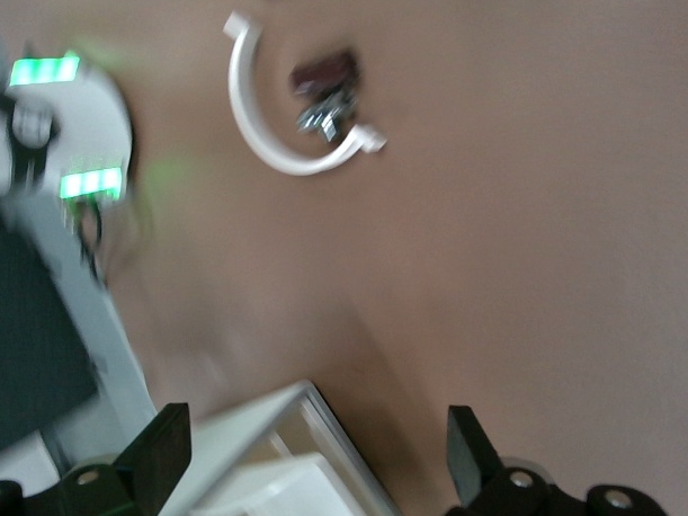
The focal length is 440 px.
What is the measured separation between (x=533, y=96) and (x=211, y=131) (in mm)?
355

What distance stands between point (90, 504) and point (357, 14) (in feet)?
1.296

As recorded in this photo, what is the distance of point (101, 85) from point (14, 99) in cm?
10.5

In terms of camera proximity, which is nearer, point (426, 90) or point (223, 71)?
point (426, 90)

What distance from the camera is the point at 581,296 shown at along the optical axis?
1.180 feet

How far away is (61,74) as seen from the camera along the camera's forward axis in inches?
21.88

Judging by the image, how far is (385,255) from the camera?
44.7 centimetres

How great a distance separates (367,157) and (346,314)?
0.599 ft

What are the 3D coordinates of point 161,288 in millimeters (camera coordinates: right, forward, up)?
(-288, 689, -49)

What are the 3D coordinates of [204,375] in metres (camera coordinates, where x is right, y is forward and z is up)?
(-0.228, 0.709, -0.192)

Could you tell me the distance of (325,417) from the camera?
56.3 cm

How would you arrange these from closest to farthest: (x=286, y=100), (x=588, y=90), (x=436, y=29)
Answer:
(x=588, y=90) < (x=436, y=29) < (x=286, y=100)

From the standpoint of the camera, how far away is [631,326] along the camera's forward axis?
0.347 m

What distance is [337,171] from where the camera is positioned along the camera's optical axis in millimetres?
444

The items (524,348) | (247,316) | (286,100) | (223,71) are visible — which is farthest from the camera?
(247,316)

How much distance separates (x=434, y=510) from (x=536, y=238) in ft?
1.239

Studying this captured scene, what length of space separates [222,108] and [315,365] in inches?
12.97

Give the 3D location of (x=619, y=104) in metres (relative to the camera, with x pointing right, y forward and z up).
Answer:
(0.193, 0.303, 0.108)

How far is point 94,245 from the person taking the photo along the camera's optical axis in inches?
29.57

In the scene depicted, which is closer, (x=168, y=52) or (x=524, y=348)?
(x=524, y=348)

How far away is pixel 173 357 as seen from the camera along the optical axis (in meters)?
0.739

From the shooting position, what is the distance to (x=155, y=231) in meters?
0.643
